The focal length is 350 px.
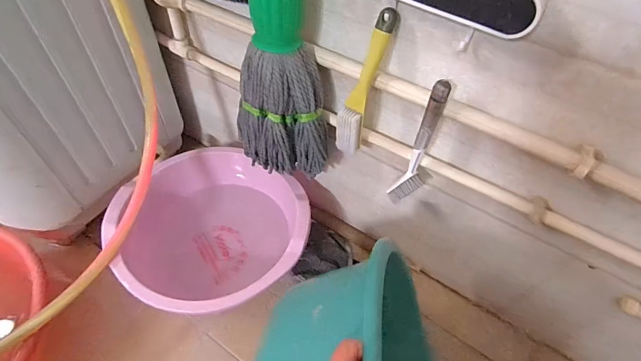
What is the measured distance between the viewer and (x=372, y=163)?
2.317 feet

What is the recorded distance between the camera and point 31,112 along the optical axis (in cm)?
59.4

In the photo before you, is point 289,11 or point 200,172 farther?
point 200,172

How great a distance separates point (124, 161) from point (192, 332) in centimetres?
40.4

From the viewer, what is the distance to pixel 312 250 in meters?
0.873

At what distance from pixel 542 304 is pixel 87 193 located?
965mm

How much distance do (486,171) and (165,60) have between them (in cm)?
73.8

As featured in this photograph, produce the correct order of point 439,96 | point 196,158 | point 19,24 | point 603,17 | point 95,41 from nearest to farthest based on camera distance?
point 603,17
point 439,96
point 19,24
point 95,41
point 196,158

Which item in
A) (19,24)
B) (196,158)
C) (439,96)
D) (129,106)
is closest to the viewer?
(439,96)

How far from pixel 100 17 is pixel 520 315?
100.1 cm

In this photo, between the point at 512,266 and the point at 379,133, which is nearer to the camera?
the point at 379,133

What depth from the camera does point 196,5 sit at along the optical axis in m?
0.656

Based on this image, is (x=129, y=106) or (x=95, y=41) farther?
(x=129, y=106)

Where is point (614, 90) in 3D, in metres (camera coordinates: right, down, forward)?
(0.339, -0.104, 0.404)

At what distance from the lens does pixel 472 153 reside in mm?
570

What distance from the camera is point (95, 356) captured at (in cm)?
72.2

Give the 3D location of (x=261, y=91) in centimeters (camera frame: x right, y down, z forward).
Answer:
(-9.2, -13.8, 54.9)

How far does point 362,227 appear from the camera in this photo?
86.4cm

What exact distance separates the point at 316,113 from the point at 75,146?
0.479 meters

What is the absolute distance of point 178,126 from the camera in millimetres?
932

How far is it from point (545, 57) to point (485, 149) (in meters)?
0.164

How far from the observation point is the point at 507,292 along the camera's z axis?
73.2 centimetres

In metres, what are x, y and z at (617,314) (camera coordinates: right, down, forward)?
(0.526, 0.238, 0.623)
